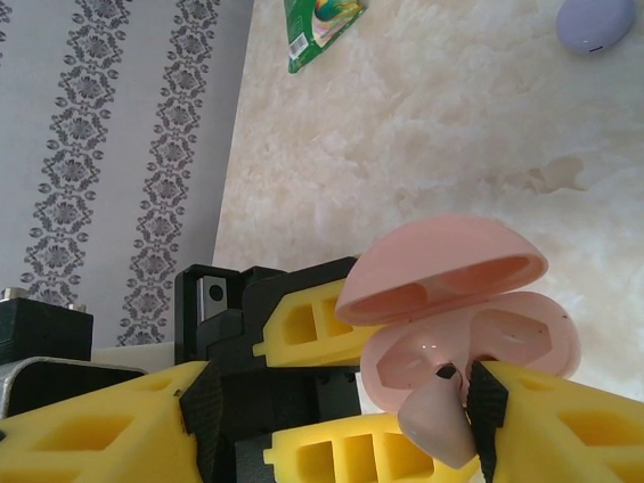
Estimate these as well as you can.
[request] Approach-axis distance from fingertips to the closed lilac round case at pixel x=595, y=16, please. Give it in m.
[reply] Looks like 0.26 metres.
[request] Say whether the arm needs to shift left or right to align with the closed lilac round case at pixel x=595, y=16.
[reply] right
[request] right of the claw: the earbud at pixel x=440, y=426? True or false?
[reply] True.
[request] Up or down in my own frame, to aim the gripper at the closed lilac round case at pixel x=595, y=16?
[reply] Move the gripper up.
